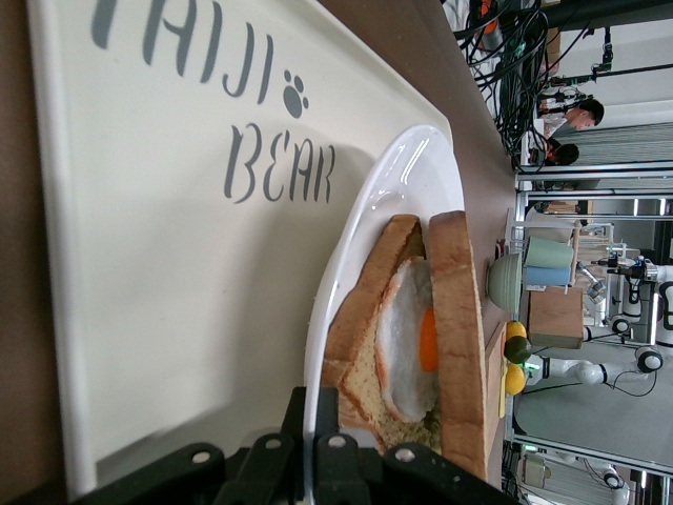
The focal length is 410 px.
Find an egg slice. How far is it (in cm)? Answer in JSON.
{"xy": [410, 388], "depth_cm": 20.4}
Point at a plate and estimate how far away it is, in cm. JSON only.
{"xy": [414, 179], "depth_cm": 22.7}
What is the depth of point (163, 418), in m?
0.127
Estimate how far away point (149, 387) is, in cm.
12.2
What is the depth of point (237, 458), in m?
0.119
